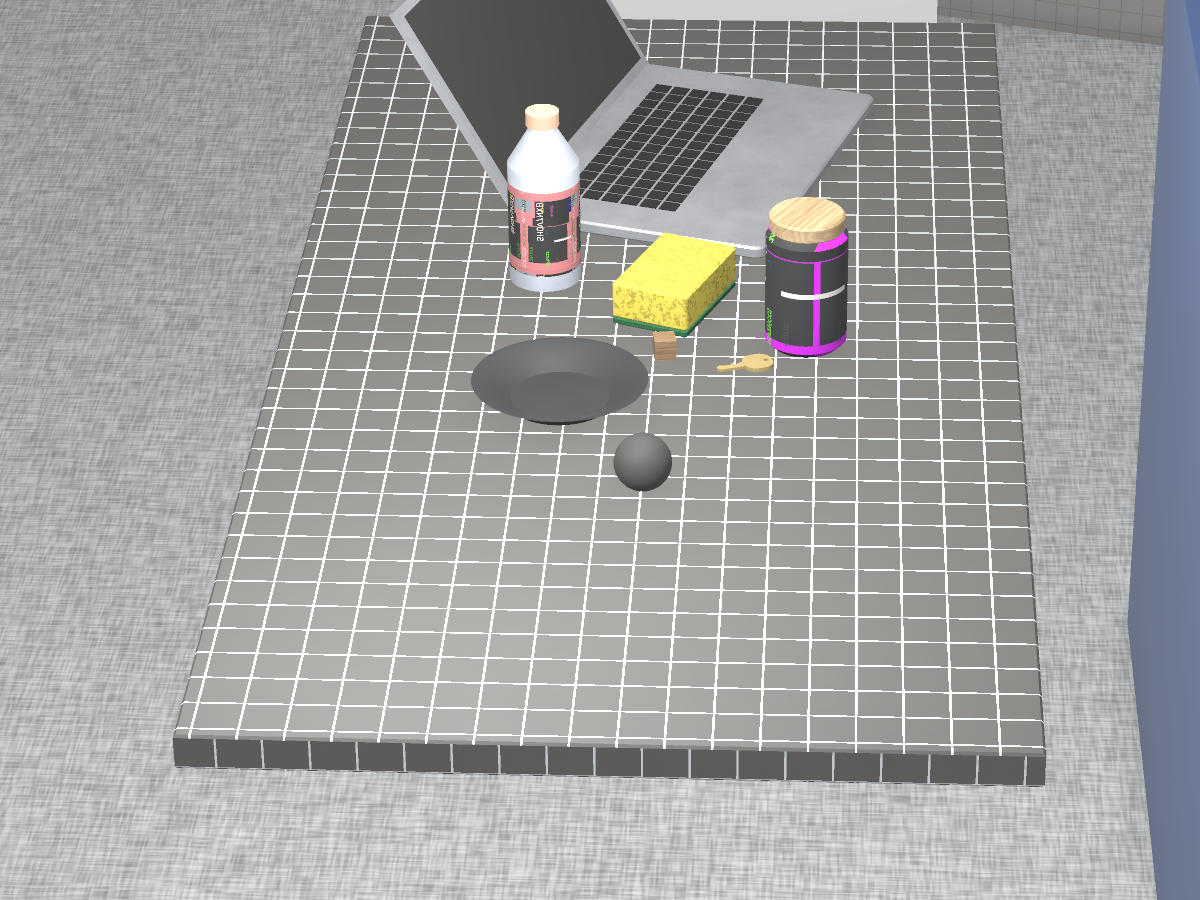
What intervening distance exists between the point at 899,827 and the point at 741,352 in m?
0.81

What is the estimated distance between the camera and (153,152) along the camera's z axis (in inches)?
220.61

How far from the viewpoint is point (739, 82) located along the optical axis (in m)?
4.00

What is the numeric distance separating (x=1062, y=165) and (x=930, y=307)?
1.98 meters

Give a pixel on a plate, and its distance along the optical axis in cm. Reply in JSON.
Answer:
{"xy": [559, 380], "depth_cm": 348.0}

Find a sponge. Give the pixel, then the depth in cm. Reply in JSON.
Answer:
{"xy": [674, 284], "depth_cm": 355.6}

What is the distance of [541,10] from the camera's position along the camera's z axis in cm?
390.5

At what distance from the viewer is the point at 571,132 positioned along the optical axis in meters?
3.87

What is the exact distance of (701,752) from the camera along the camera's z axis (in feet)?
9.82

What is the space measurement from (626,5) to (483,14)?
6.813 ft

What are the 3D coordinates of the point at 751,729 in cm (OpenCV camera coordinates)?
(11.3, 20.8, 301.0)

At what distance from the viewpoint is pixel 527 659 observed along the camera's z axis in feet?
10.16

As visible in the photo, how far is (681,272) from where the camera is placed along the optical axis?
140.80 inches

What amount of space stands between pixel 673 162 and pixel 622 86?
174 millimetres

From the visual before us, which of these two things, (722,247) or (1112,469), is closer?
(722,247)

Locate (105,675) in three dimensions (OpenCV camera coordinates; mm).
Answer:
(-543, 247, 4433)

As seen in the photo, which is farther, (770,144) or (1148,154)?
(1148,154)

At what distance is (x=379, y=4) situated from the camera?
19.836ft
